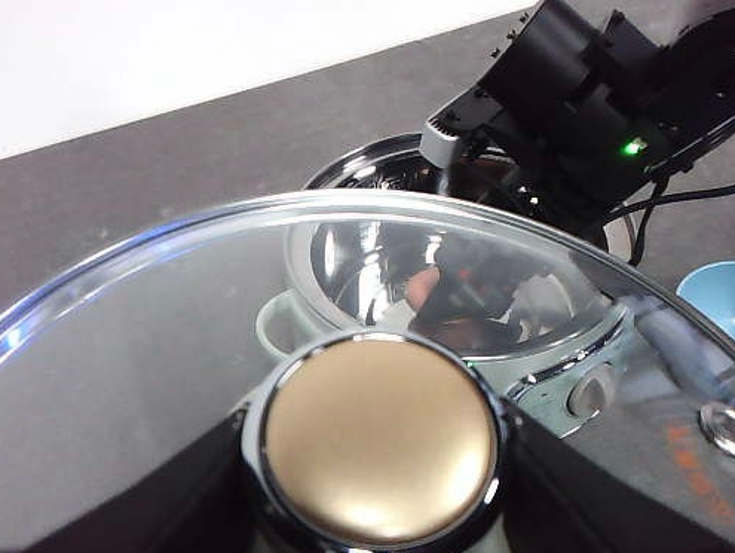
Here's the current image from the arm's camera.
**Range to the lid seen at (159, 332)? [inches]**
7.1 in.

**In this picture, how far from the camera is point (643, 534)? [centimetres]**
8.1 cm.

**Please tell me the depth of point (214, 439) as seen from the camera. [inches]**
4.4 in.

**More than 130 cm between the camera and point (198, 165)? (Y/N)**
N.

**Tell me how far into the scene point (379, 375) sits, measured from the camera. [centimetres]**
11.1 cm.

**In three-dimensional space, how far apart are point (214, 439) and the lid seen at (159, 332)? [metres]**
0.077 m.

